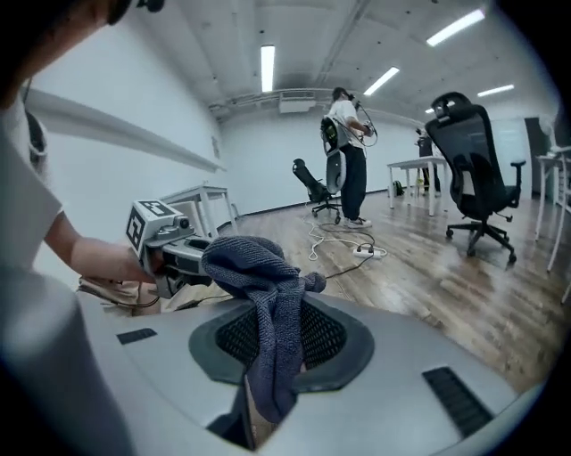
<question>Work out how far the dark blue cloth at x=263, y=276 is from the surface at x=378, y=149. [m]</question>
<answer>5.41 m</answer>
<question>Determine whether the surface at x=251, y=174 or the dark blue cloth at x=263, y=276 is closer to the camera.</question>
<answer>the dark blue cloth at x=263, y=276</answer>
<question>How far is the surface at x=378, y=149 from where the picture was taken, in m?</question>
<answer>3.61 m</answer>
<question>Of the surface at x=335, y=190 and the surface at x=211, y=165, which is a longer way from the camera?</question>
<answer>the surface at x=211, y=165</answer>
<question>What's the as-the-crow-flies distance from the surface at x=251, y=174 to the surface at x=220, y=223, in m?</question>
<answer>1.67 m</answer>
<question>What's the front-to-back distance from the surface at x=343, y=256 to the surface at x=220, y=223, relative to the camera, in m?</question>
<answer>1.95 m</answer>
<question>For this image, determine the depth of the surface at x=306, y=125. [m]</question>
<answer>3.33 m</answer>
